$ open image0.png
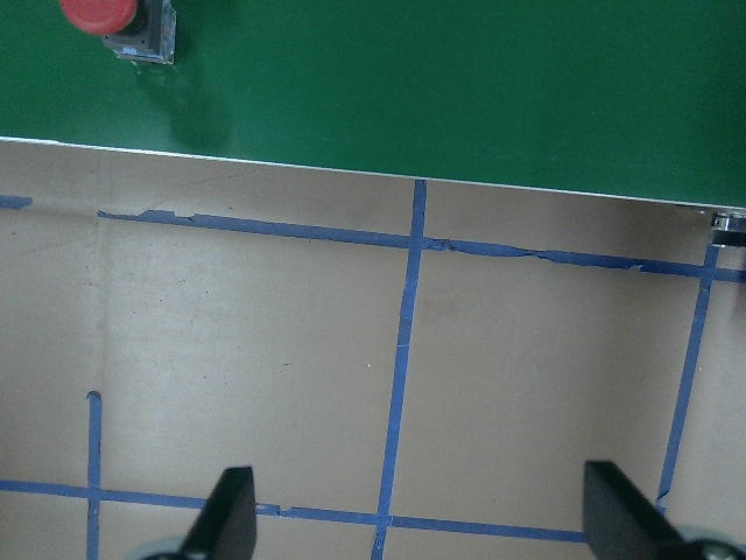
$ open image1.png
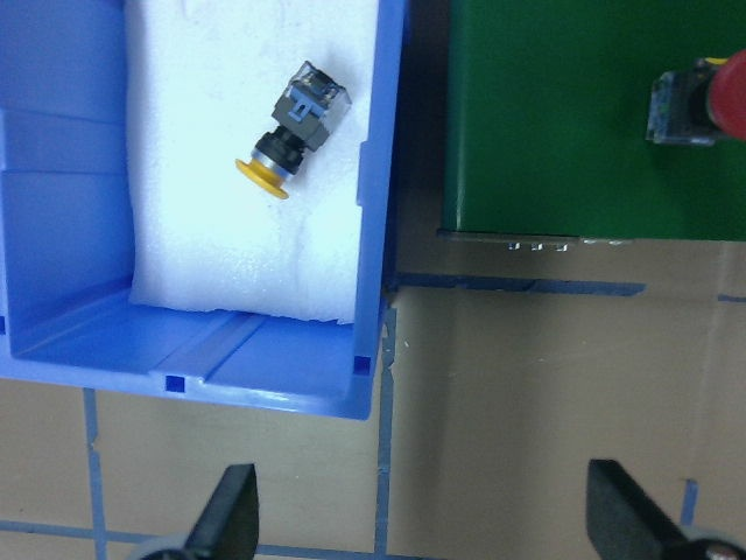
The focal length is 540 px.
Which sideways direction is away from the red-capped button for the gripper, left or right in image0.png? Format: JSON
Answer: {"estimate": "right"}
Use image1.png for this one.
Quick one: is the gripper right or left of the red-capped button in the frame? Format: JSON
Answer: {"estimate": "left"}
